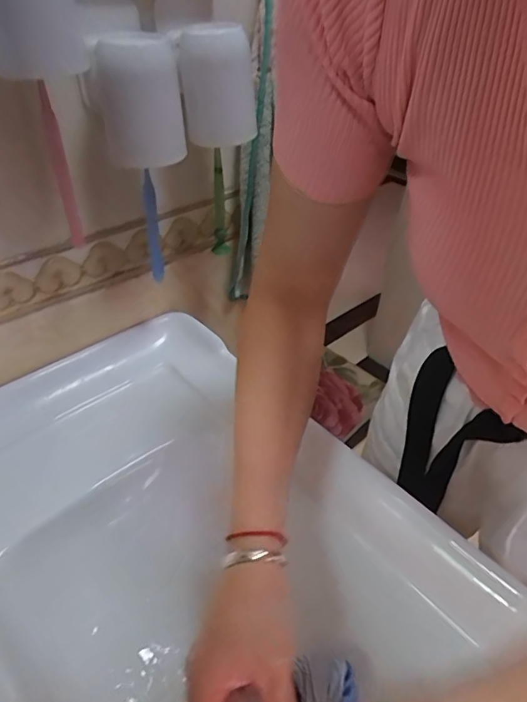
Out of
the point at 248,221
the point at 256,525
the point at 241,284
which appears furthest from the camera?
the point at 241,284

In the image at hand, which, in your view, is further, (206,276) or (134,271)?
(206,276)

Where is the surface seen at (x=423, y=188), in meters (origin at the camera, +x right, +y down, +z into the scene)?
(0.096, -0.098, 0.281)

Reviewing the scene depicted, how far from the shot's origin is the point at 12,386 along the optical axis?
20.79 inches

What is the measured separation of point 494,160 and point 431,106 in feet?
0.138

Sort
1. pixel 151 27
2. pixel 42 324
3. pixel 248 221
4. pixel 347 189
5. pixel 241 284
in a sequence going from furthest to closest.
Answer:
1. pixel 241 284
2. pixel 248 221
3. pixel 42 324
4. pixel 151 27
5. pixel 347 189

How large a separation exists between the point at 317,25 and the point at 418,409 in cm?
36.7

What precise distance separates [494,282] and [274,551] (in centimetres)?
22.3

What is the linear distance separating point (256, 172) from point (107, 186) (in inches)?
7.27

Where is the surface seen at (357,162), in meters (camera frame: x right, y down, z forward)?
(0.059, -0.118, 0.295)

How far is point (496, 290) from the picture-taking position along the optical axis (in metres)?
0.257

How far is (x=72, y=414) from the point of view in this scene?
545 millimetres

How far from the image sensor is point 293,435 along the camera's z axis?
0.380 m

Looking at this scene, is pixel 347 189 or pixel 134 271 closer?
pixel 347 189

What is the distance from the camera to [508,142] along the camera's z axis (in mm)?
212

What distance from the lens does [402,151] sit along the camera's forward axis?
27.0cm

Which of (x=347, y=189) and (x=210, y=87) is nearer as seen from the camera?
(x=347, y=189)

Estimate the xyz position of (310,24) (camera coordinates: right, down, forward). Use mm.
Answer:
(24, -169, 242)

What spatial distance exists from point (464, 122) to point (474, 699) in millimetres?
326

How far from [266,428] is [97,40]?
36.3cm

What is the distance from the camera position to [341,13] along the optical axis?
230mm

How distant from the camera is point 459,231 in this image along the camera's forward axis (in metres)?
0.260

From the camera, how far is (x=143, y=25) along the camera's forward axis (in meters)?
0.442
